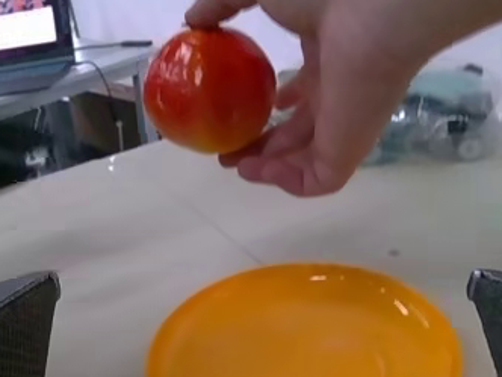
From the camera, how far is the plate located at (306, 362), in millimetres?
About 394 millimetres
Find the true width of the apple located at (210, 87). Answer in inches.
About 2.4 inches
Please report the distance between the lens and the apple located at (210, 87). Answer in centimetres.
About 26.1 centimetres
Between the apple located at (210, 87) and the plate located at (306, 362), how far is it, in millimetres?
About 209 millimetres
